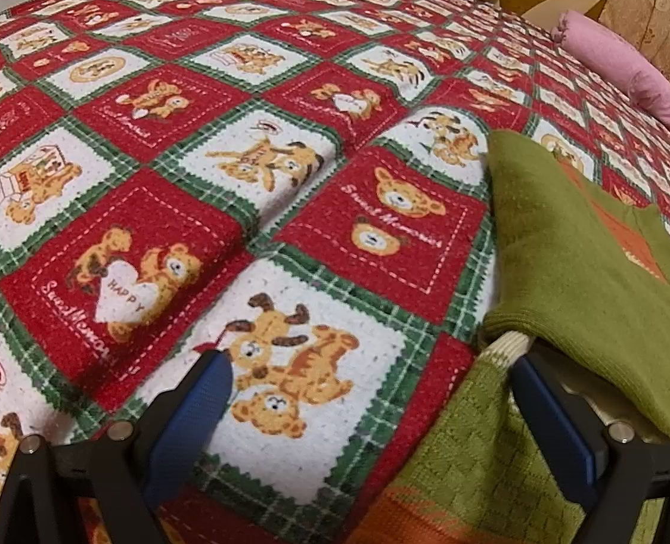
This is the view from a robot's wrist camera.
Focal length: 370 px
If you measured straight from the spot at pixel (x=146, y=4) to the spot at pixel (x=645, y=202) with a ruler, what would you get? 655 mm
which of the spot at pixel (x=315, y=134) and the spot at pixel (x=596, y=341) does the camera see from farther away the spot at pixel (x=315, y=134)
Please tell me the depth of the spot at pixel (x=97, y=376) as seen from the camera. 110 mm
